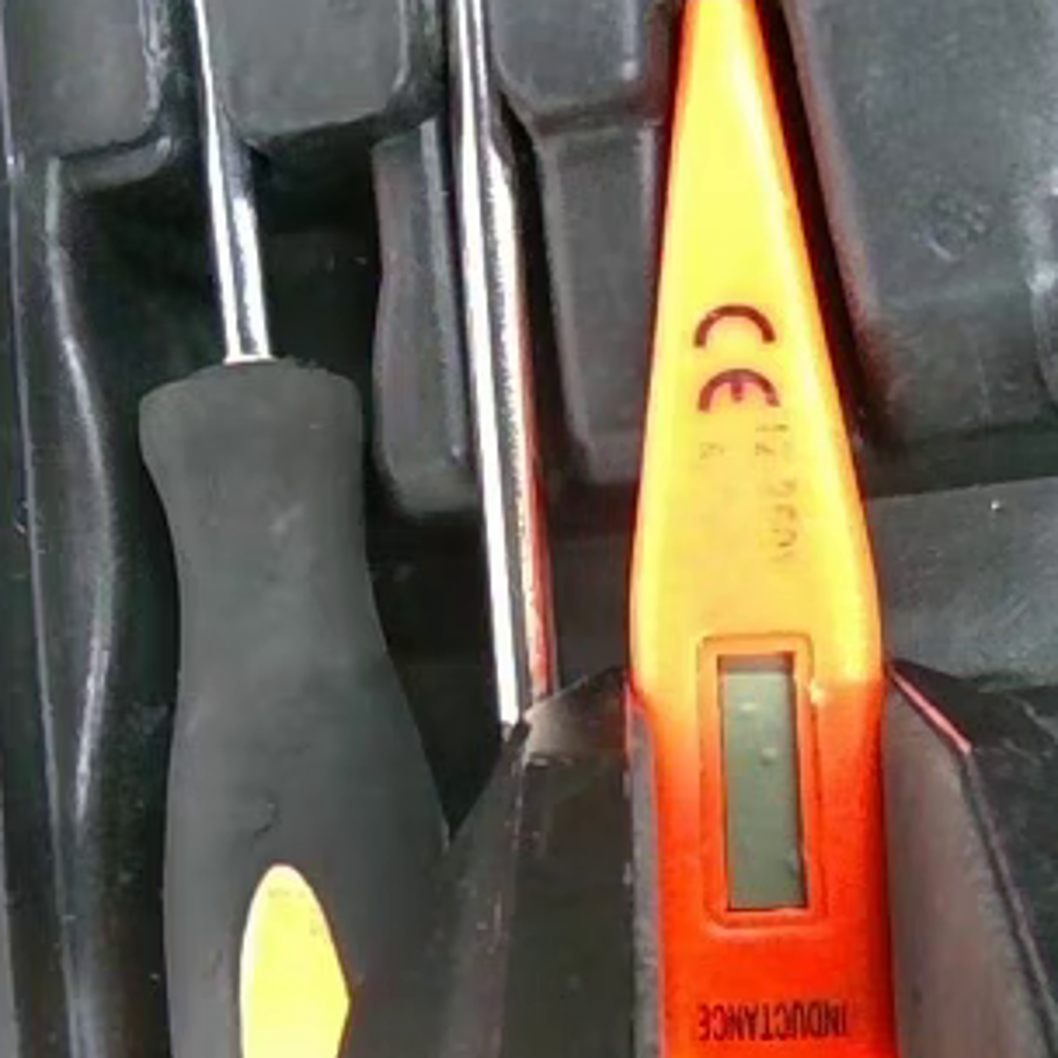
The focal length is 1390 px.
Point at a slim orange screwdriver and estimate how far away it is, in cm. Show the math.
Pixel: (756, 628)
Edge pixels: (632, 627), (879, 617)
Span in the image = sqrt((879 - 632)^2 + (627 - 617)^2) = 247 px
Physical span ≈ 1.7 cm
Depth = focal length * physical span / span in the image = 1390 * 1.7 / 247 = 9.6 cm
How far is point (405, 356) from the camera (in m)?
0.11
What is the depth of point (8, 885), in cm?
10.4
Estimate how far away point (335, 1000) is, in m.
0.10
